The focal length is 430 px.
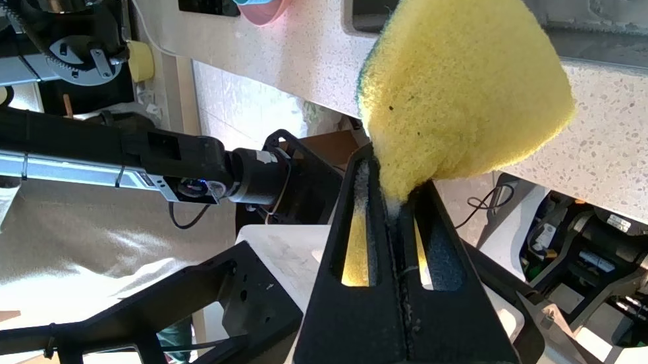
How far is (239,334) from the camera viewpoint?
30.6 cm

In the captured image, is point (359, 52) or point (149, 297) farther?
point (359, 52)

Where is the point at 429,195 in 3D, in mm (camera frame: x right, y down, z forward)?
(28, 4, 112)

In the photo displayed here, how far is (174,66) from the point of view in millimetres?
1247

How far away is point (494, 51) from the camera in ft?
0.346

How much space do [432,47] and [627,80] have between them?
24.9 centimetres

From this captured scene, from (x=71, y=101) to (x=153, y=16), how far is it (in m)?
0.395

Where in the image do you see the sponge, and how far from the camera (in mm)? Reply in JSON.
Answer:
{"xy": [461, 71], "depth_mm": 107}

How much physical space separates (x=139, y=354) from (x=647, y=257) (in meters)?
1.022

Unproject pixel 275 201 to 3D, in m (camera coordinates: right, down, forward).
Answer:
(-0.078, 0.030, 0.688)

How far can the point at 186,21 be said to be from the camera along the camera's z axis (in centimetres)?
95.8

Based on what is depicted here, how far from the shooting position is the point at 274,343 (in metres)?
0.282

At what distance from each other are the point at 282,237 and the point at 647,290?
98.4 cm

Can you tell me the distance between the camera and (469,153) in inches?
4.40

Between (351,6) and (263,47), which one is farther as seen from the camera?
(263,47)

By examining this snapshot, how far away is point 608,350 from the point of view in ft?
3.260

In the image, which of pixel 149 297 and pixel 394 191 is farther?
pixel 149 297

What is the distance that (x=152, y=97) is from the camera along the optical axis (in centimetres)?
133.6
